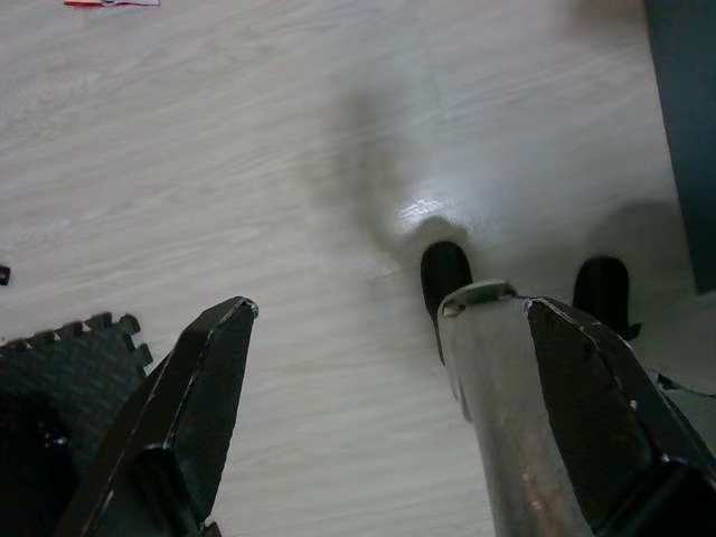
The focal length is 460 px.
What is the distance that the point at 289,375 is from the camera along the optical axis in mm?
654

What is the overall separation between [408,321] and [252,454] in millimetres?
311

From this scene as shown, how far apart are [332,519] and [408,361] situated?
280 mm

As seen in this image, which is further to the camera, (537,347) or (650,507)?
(537,347)

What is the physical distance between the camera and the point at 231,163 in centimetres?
61.3

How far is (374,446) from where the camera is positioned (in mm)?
666

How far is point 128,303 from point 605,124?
2.268ft

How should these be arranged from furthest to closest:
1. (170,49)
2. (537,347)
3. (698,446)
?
1. (170,49)
2. (537,347)
3. (698,446)

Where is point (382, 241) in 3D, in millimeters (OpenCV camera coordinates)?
(26, -35, 618)

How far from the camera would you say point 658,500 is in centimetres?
6.7

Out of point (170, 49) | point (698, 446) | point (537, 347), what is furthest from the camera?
point (170, 49)

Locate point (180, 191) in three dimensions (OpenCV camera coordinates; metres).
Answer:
(-0.250, -0.103, 0.624)

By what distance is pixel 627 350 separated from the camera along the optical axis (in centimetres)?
8.1

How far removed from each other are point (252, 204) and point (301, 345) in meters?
0.207

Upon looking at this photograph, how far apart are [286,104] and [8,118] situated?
0.390m

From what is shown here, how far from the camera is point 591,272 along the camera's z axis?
0.593 metres

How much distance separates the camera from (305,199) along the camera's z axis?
614mm

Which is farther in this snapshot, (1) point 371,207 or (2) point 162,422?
(1) point 371,207

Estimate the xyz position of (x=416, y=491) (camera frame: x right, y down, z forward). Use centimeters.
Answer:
(8.0, 33.5, 67.7)

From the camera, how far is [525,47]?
22.51 inches

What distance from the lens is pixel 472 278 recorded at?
620 millimetres

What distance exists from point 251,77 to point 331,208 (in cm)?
19.9

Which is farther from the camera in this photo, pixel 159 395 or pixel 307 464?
pixel 307 464
